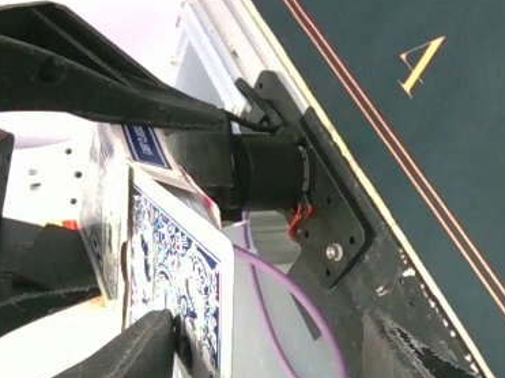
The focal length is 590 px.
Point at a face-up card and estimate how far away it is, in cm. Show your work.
Position in the image: (108, 189)
Edges: (100, 283), (110, 126)
Apparent size = √((110 - 100)² + (283 - 126)²) = 157 px
Real size ≈ 5.9 cm
Distance from the camera = focal length · real size / apparent size = 590 · 5.9 / 157 = 22.2 cm
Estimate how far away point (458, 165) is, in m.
0.36
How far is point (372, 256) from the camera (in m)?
0.44
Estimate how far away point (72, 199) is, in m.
0.40
